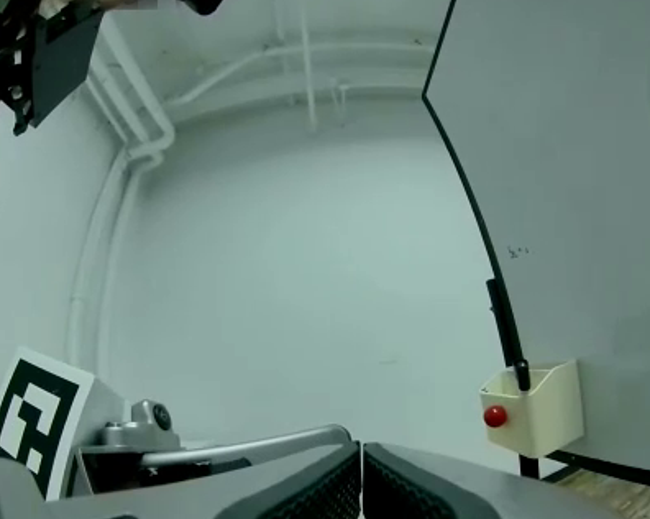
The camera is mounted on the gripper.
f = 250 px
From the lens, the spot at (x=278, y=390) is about 54.3 in away.
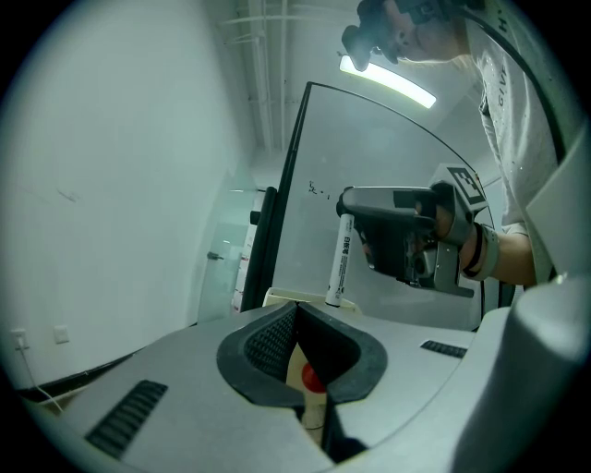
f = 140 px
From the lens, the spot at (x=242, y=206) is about 96.0 in away.
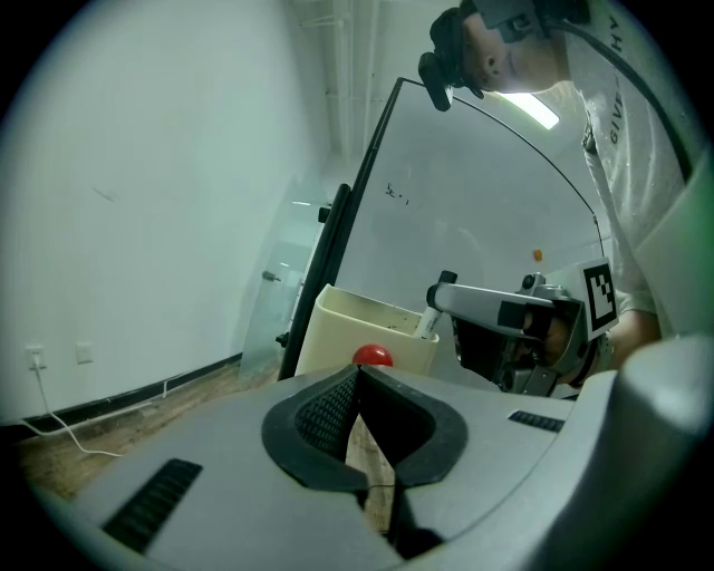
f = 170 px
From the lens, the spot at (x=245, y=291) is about 62.0 in away.
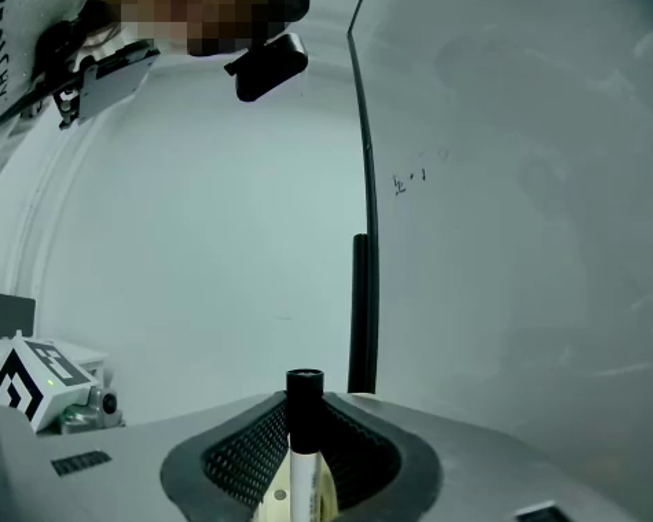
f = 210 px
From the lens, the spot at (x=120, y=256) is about 41.7 in away.
